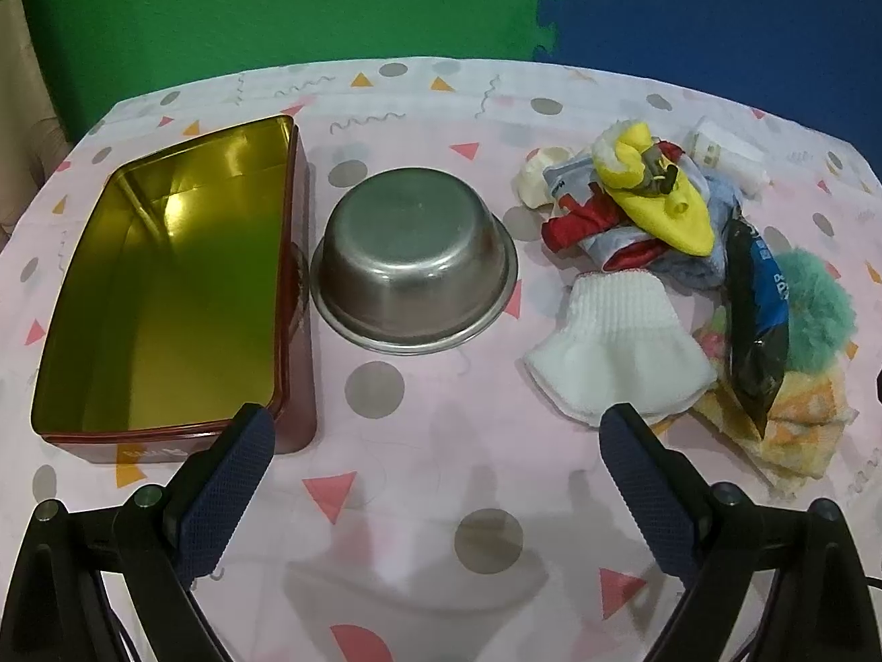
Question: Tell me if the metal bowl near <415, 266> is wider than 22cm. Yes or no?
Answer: No.

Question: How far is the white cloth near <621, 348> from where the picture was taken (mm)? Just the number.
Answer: 195

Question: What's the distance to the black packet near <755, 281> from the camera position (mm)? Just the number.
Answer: 188

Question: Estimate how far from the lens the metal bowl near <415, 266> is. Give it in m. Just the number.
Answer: 0.209

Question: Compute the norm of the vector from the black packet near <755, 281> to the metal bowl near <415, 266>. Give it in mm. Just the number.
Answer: 196

